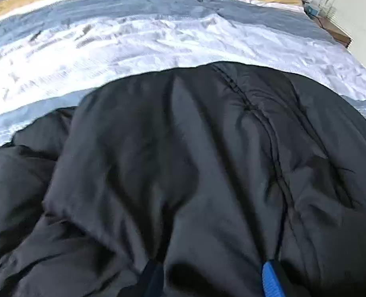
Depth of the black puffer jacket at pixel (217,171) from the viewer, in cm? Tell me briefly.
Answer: Estimated at 14.4 cm.
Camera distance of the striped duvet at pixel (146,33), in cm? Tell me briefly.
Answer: 51.5 cm from the camera.
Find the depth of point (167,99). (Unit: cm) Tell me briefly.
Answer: Point (167,99) sits about 19.3 cm away.
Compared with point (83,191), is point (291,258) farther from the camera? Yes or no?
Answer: no
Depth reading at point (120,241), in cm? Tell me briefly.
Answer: 12.6 cm.
